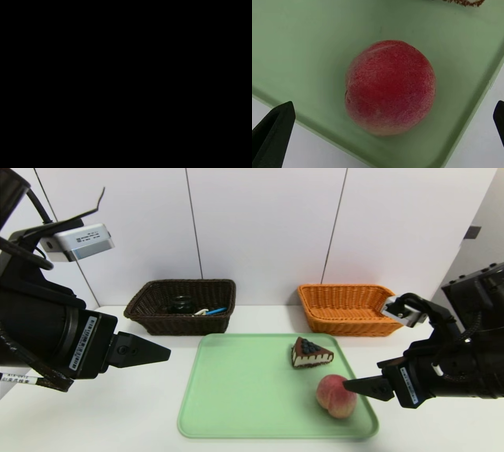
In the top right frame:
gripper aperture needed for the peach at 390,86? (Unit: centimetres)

6.5

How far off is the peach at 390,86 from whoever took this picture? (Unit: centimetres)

17.0

